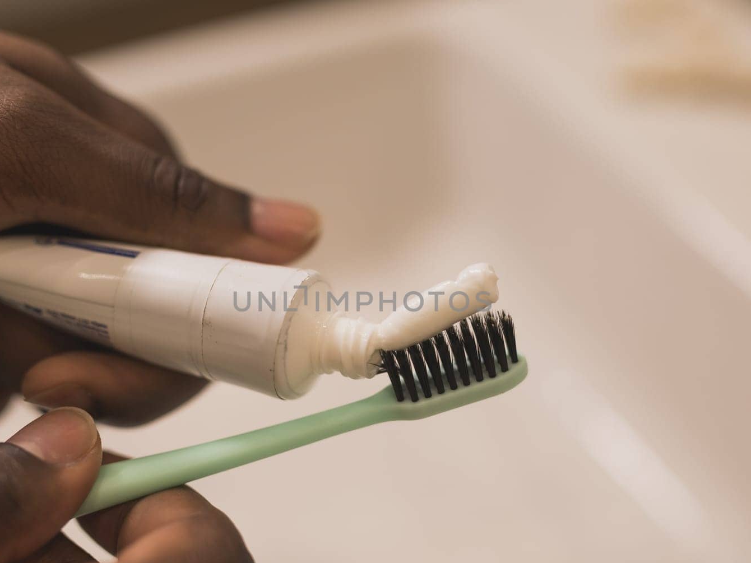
- Checking: how far is the white toothpaste tube at pixel column 205, row 307 from my camera right now in centimetres? No need to be exact. Reply in plain English.
- It's 21 cm away.
- How long is the toothbrush head at pixel column 455, row 364 please in centimetres? No need to be exact. Reply in plain English.
- 3 cm, roughly.
- What depth would a depth sensor at the camera report for the toothbrush at pixel column 409, row 373 in centimetres? No need to be exact. Reply in plain English.
- 21 cm, roughly.
